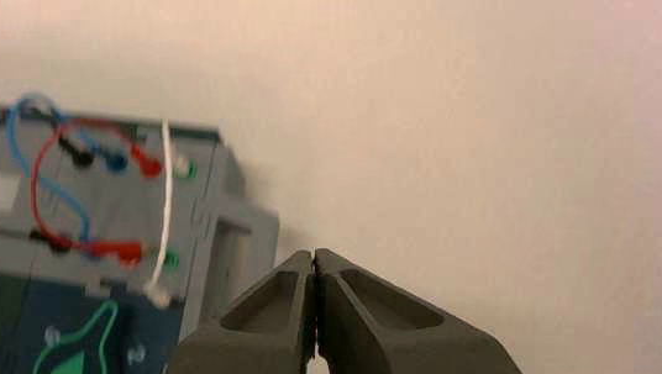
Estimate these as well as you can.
Q1. What's the 3D distance the point at (569, 116) to the point at (458, 166), in centimeters? Number only.
A1. 9.9

Q2. Need depth of the point at (420, 143) from the camera. Use centimeters. Number only.
A2. 42.1

Q3. Please tell me the depth of the point at (458, 166) as seen from the camera. Use centimeters. Number only.
A3. 41.7

Q4. Quick check: how far is the point at (420, 143) from the point at (436, 167), in centimeters? Number only.
A4. 2.2

